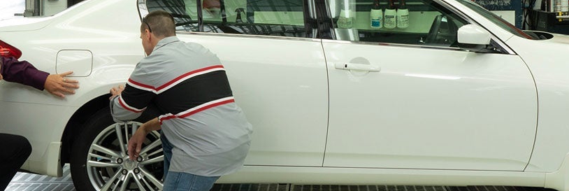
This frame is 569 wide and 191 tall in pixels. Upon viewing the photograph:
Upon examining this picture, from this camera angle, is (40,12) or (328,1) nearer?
(328,1)

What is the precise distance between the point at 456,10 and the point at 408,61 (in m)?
0.38

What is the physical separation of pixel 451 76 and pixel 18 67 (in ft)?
6.99

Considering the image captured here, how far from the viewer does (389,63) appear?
4464 mm

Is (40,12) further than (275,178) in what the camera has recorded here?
Yes

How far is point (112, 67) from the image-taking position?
4581 mm

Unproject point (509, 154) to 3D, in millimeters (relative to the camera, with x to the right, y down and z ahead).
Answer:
(1128, 298, 4510)

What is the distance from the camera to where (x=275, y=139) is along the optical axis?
14.9 feet

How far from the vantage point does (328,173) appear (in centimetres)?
457

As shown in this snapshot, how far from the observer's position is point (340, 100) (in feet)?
14.6

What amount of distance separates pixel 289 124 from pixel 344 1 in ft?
2.31

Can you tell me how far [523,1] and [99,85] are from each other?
20.4ft

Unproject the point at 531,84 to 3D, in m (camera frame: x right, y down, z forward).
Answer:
(1.22, -0.06, 4.44)

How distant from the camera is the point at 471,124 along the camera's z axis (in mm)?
4462

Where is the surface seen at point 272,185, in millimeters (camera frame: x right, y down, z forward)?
(-72, 570, 5747)

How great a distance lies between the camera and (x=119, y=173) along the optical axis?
4641 mm

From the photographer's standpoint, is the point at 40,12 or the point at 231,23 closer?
the point at 231,23

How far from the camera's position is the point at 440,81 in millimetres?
4447

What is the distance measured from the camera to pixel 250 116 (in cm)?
452

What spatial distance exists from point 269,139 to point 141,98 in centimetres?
79

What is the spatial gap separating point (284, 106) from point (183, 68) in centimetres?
69
